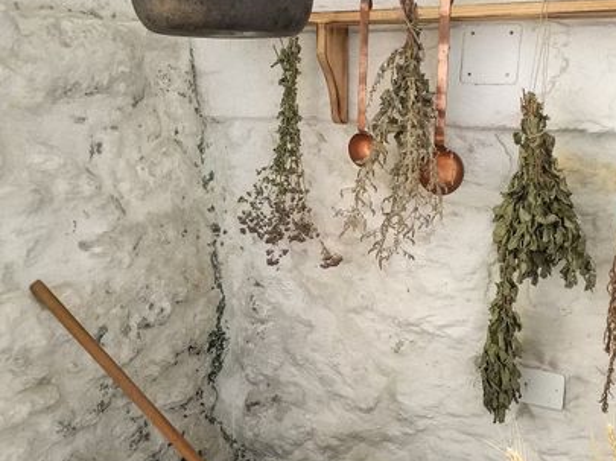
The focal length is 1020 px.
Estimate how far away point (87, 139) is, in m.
1.636
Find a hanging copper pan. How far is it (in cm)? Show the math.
Location: (221, 8)
Edge pixels: (133, 3), (311, 9)
Apparent size = sqrt((311 - 133)**2 + (9 - 3)**2) = 178 px
Physical size ~ 22.5 cm
Distance = focal length * physical size / apparent size = 1020 * 22.5 / 178 = 128.9 cm
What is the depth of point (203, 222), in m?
1.903
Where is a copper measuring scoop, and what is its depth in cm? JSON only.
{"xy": [441, 104], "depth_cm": 151.3}
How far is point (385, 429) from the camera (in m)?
1.852
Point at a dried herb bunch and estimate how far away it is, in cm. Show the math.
Location: (528, 250)
Edge pixels: (501, 420), (534, 95)
Apparent size = sqrt((534 - 501)**2 + (420 - 95)**2) = 327 px
Physical size ~ 46.8 cm
Distance = focal length * physical size / apparent size = 1020 * 46.8 / 327 = 146.0 cm
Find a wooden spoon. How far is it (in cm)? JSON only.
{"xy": [174, 437], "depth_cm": 159.8}
